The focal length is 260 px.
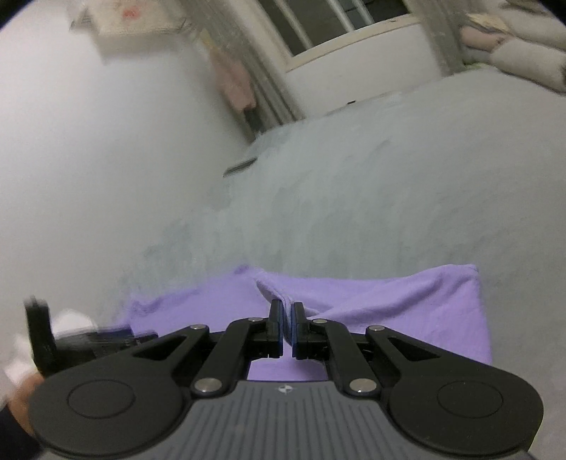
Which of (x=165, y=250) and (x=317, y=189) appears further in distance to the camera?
(x=165, y=250)

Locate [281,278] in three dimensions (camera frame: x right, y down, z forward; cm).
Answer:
(-0.5, 4.2, 33.7)

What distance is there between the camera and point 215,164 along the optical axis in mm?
2099

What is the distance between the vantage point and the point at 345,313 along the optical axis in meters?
0.207

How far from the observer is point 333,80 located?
6.837ft

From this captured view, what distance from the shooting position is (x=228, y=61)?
194.1cm

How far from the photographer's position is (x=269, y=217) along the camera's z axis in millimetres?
527

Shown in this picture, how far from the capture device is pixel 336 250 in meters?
0.334

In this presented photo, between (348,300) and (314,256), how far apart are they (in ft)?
0.369

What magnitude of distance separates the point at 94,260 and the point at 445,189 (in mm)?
1493

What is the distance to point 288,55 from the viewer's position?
2106mm

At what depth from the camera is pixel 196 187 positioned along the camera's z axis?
73.80 inches

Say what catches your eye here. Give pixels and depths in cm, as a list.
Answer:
- shorts (389, 311): 19.7 cm
- white sleeve (71, 320): 39.1 cm

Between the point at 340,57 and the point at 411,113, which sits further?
the point at 340,57

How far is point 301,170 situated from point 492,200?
1.657ft

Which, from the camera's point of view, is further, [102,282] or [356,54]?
[356,54]

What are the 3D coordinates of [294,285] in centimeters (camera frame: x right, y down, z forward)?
(1.1, 4.8, 31.1)

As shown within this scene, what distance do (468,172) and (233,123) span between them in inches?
98.91
